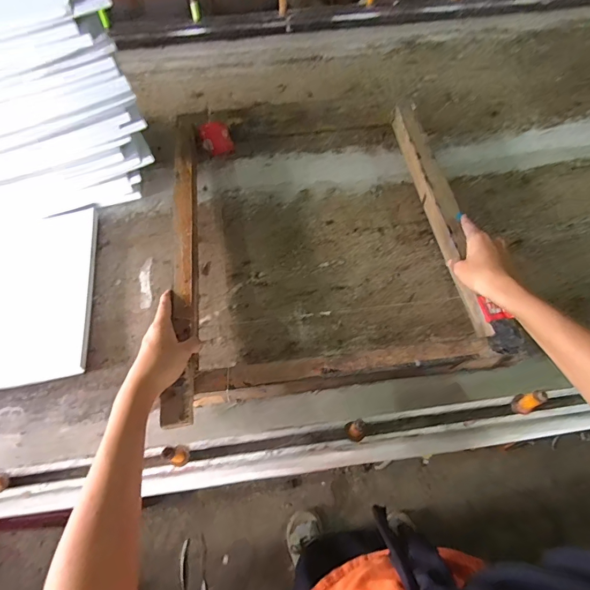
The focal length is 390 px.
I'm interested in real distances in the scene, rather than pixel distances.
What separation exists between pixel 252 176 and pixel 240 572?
1087mm

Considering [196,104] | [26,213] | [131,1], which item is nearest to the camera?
[26,213]

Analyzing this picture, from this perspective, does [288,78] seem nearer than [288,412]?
No

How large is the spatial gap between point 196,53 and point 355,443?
33.36 inches

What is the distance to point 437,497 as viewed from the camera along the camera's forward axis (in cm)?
118.9

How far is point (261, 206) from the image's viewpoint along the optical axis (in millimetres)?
634

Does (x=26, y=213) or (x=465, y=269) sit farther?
(x=26, y=213)

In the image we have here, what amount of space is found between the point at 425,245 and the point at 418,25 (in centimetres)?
60.7

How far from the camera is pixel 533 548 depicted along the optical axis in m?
1.09

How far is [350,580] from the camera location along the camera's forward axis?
0.44 metres

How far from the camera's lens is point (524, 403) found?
42.2cm

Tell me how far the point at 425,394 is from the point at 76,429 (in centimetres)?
42.3

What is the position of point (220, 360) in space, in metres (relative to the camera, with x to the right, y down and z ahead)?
(-0.096, 0.085, 0.500)

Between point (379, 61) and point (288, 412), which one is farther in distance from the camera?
point (379, 61)

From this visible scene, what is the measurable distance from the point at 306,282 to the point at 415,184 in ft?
0.80

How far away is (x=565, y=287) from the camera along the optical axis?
0.56 meters

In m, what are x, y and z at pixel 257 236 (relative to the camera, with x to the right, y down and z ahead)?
(-0.057, -0.089, 0.604)

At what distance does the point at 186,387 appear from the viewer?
407mm

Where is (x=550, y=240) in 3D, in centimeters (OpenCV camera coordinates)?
(37.9, -7.9, 59.2)

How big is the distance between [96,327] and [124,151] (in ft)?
0.87

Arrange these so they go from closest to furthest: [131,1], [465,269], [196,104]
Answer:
[465,269] < [196,104] < [131,1]

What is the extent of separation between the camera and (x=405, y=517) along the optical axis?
1135 millimetres

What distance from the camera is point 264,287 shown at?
0.56 metres
